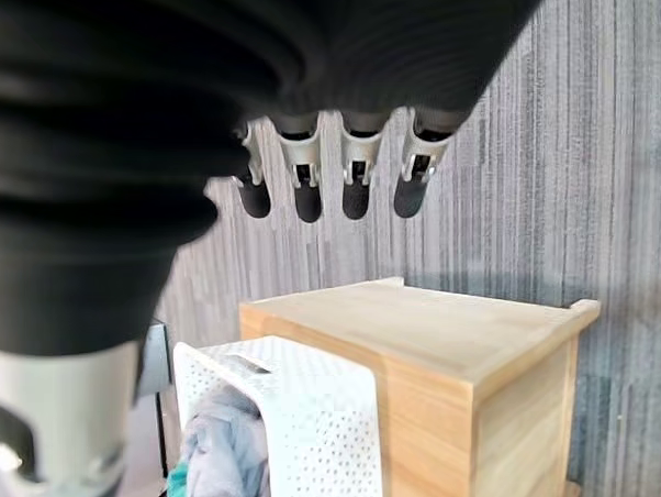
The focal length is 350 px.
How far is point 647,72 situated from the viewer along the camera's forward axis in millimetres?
472

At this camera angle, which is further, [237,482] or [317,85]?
[237,482]

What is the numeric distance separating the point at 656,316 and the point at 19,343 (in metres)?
0.651

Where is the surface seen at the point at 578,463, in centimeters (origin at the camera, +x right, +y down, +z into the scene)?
(39.5, 34.3, 54.8)

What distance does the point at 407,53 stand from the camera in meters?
0.071

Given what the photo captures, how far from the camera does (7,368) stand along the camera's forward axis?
2.45 inches

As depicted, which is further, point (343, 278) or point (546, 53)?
point (343, 278)

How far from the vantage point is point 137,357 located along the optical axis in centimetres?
9.4

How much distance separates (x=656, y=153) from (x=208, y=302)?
146.1 cm

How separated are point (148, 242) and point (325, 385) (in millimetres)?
271

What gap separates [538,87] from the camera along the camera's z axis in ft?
1.846

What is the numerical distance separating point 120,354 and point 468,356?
0.319m

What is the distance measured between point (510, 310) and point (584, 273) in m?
0.145

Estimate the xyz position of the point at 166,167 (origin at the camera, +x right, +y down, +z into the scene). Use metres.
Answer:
(-0.029, -0.014, 0.060)

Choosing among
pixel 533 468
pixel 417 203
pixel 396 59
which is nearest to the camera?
pixel 396 59

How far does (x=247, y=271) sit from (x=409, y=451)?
100.5 cm

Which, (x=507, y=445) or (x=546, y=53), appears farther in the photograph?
(x=546, y=53)

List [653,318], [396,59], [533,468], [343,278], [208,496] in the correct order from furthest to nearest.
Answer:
1. [343,278]
2. [653,318]
3. [533,468]
4. [208,496]
5. [396,59]

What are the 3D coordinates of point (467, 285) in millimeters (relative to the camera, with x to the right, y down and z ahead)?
(258, 71, 666)

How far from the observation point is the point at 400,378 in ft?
1.054

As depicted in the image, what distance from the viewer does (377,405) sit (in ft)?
1.120

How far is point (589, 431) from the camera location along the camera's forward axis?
1.761 ft

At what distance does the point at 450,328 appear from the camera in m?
0.422
